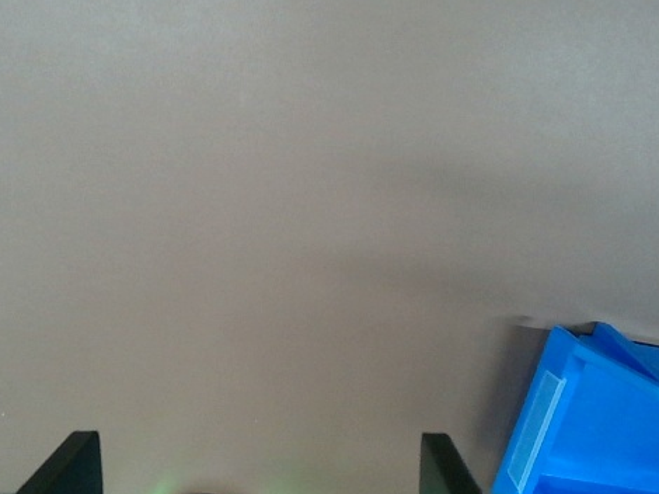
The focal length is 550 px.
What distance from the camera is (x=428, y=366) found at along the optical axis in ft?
2.14

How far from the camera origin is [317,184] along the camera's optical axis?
587 mm

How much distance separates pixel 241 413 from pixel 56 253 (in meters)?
0.29

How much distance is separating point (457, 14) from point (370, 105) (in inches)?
4.68

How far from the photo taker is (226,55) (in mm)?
546

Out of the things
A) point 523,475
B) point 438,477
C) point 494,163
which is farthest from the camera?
point 523,475

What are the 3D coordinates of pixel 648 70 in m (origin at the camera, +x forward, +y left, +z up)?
(0.566, -0.318, 0.176)

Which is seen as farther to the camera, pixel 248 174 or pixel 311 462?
pixel 311 462

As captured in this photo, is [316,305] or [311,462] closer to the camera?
[316,305]

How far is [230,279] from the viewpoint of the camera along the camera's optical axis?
615mm

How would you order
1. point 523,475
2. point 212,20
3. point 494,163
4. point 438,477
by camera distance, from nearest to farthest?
point 438,477 < point 212,20 < point 494,163 < point 523,475

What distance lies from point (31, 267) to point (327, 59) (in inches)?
15.89

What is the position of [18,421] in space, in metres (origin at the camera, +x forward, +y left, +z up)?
(0.661, 0.397, -0.223)

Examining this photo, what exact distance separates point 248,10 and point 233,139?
0.13 m

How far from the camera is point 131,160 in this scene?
57.2cm

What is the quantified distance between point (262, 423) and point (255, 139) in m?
0.35

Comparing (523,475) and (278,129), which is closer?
(278,129)

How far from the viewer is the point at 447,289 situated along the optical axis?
625 millimetres

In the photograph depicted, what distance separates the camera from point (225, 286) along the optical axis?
2.023 feet

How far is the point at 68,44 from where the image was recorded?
537 millimetres

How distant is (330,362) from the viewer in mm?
648

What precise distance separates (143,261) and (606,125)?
0.52 metres

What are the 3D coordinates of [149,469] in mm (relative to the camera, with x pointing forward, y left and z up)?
(687, 236, -291)
